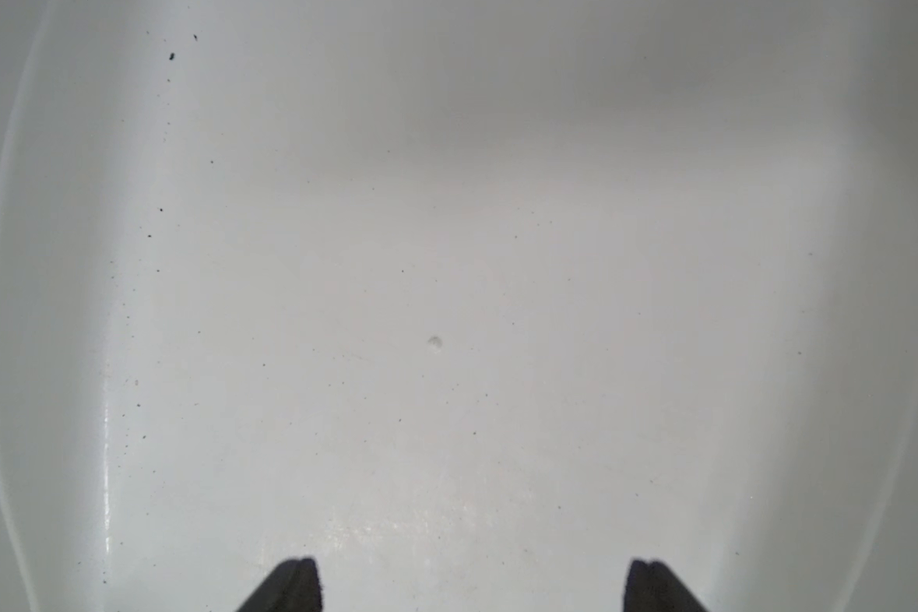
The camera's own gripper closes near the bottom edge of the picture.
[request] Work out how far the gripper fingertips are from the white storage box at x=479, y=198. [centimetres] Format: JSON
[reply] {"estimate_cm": 14.7}
